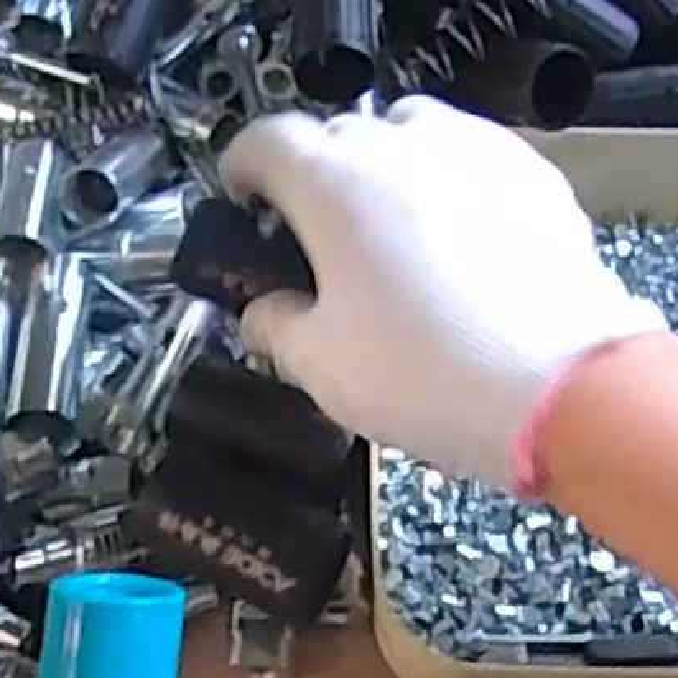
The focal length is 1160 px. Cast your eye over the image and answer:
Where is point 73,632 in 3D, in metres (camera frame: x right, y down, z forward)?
(-0.055, 0.061, 0.246)

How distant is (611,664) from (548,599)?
26 mm

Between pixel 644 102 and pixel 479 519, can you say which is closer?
pixel 479 519

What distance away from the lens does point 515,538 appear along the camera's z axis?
0.366 m

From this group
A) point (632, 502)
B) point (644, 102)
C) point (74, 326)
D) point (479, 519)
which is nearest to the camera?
point (632, 502)

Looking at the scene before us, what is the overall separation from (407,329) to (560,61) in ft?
0.631

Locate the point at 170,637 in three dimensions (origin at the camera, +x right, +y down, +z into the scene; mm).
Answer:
(-36, 63, 254)

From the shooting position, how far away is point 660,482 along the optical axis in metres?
0.276

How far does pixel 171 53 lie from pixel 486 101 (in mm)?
147

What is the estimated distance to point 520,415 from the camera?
0.906 ft

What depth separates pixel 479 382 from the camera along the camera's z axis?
0.915ft

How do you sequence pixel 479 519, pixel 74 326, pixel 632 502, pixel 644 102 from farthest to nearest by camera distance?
pixel 644 102
pixel 74 326
pixel 479 519
pixel 632 502

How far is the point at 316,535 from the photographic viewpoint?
350mm

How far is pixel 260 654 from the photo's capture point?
0.365 metres

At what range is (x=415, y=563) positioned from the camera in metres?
0.362

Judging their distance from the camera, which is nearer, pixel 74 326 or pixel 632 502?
pixel 632 502

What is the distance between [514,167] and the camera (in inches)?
12.92

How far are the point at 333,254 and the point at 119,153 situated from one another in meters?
0.185

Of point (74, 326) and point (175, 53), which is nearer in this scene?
point (74, 326)

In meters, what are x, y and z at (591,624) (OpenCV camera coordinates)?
(0.075, 0.084, 0.352)

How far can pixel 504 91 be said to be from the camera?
0.442 metres

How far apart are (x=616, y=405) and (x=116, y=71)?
0.911 ft

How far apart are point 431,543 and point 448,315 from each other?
4.24 inches
